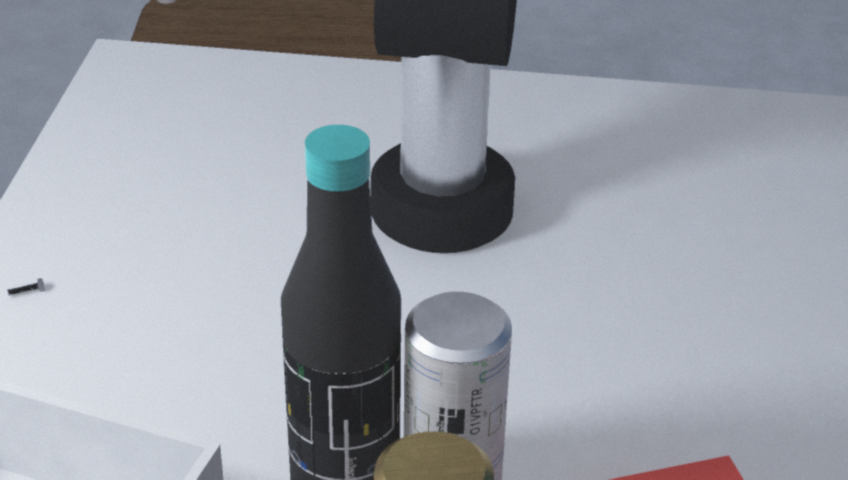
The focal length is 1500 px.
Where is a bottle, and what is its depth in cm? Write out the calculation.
Pixel: (340, 321)
Edges: (280, 301), (400, 301)
Size in the image = 400 − 280 = 120 px
Real size ≈ 5.9 cm
Depth = focal length × real size ÷ size in the image = 1500 × 5.9 ÷ 120 = 73.8 cm
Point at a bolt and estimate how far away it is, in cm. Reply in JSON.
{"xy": [28, 287], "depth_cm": 96.1}
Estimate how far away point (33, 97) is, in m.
2.62
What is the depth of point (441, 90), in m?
0.95
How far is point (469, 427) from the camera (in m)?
0.75
